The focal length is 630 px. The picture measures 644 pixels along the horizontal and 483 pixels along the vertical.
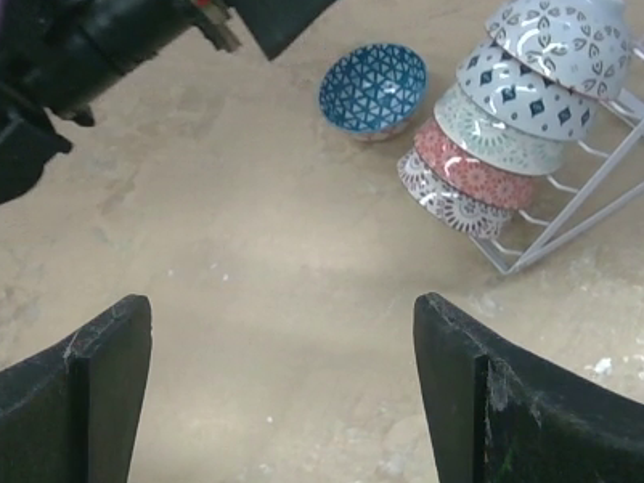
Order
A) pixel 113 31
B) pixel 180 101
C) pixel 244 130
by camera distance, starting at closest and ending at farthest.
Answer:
pixel 113 31 < pixel 244 130 < pixel 180 101

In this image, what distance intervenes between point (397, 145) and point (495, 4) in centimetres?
21.0

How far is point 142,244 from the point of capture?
2.420ft

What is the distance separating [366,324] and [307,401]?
0.092 meters

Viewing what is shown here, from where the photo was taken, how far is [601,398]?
0.088m

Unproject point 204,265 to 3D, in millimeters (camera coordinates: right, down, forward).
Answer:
(-131, 27, 697)

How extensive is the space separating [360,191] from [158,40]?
0.341 metres

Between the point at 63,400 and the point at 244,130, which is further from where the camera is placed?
the point at 244,130

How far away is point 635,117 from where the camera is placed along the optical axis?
0.606 m

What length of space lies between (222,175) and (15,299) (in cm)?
30.4

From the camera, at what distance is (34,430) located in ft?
0.253

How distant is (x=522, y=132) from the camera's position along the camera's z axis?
0.479 metres

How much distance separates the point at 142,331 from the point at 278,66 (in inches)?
27.61

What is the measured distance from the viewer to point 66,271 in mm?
756

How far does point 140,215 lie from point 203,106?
165 millimetres

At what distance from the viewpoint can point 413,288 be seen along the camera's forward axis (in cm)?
61.2

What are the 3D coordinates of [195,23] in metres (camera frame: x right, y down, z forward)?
(-0.073, -0.125, 0.356)

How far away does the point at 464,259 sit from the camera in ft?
2.001

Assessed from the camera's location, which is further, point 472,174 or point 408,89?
point 408,89

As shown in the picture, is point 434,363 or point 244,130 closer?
point 434,363

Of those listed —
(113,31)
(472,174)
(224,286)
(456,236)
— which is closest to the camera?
(113,31)

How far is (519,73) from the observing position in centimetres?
46.5

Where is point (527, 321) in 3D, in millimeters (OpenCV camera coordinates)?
(181, 71, 567)
